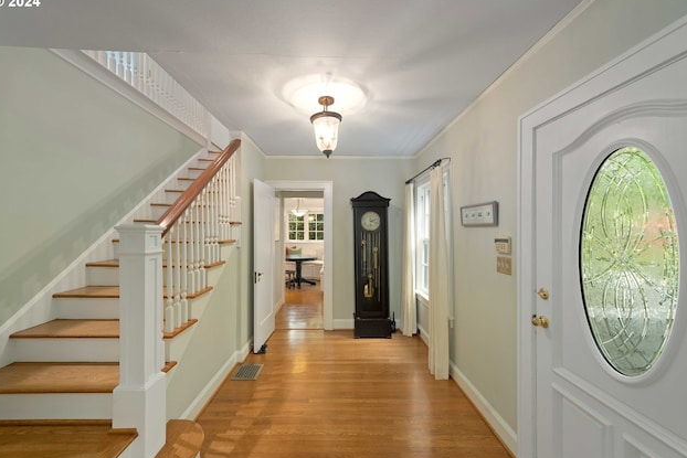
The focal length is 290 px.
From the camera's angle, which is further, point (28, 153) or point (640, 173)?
point (28, 153)

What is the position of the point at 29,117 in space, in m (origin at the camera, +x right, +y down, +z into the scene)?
(-2.01, -0.71, 1.84)

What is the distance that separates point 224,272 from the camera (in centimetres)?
282

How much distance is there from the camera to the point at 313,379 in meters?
2.77

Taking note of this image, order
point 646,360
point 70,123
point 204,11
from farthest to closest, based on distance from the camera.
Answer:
1. point 70,123
2. point 204,11
3. point 646,360

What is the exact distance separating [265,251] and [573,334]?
310cm

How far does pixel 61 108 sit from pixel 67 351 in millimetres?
1671

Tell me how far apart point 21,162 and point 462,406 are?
11.7 ft

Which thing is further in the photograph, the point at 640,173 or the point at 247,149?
the point at 247,149

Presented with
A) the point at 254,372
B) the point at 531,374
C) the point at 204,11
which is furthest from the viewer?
the point at 254,372

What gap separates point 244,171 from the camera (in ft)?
10.5

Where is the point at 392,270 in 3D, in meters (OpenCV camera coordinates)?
(0.71, 0.61, 4.17)

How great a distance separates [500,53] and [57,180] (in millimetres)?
3065

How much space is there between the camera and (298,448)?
6.25 feet

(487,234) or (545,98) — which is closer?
(545,98)

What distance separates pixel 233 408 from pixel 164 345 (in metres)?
1.05

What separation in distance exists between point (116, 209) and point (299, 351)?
237 centimetres

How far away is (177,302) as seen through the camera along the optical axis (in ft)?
6.30

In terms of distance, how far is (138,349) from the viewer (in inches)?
56.2

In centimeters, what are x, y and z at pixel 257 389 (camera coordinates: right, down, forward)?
(-77, 145, 261)

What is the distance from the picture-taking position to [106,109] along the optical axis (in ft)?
8.08

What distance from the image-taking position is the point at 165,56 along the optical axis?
5.62 feet

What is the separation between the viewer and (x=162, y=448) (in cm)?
156
